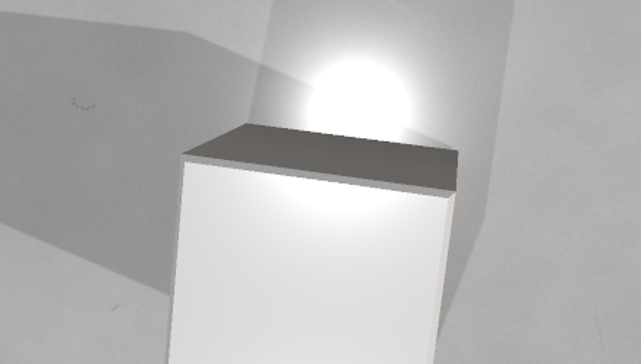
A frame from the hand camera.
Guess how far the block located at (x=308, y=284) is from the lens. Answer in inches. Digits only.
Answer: 6.2
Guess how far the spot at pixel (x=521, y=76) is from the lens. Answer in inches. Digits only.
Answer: 7.6
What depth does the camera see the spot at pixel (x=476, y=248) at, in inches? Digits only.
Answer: 8.0
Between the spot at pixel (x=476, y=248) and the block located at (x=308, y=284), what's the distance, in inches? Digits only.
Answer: 2.3
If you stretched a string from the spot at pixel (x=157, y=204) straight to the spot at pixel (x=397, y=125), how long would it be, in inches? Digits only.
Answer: 2.5
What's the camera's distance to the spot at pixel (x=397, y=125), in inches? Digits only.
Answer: 7.9
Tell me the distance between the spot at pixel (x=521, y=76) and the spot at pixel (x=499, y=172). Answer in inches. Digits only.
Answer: 0.9
